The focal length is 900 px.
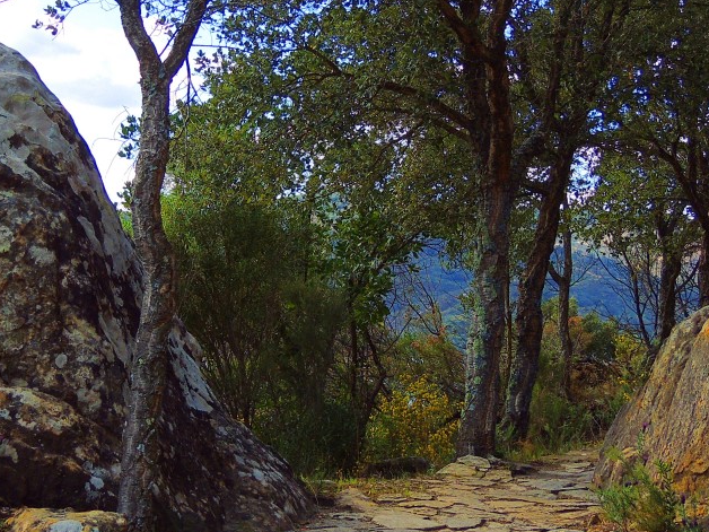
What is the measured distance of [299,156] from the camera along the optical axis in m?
10.9

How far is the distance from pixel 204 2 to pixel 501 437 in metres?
8.51

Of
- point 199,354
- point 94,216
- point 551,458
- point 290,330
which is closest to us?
point 94,216

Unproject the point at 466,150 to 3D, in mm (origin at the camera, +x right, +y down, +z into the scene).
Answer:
(1667, -1719, 13487)

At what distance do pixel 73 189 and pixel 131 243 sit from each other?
3.22ft

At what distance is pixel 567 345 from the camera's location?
56.4 feet

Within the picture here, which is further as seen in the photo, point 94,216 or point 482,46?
point 482,46

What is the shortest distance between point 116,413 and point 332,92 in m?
5.76

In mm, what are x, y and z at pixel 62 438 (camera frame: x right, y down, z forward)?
(-1814, 1072, 5585)

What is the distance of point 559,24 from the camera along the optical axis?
12.0 metres

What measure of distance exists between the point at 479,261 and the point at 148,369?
6540mm

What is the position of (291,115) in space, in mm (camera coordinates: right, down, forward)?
(-745, -1786, 10621)

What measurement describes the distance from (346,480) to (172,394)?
133 inches

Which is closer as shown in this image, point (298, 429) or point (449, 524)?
point (449, 524)

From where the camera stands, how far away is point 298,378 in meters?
10.6

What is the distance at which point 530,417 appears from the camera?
14720 millimetres

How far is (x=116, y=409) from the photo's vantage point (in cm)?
609

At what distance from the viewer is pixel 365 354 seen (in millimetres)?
12921

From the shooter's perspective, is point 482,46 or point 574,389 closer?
point 482,46

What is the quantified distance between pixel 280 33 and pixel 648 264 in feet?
37.7

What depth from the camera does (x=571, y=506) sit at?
28.4 ft

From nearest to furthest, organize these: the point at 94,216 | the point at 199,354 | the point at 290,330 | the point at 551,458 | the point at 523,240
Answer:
the point at 94,216 → the point at 199,354 → the point at 290,330 → the point at 551,458 → the point at 523,240

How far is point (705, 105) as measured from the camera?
13.3m
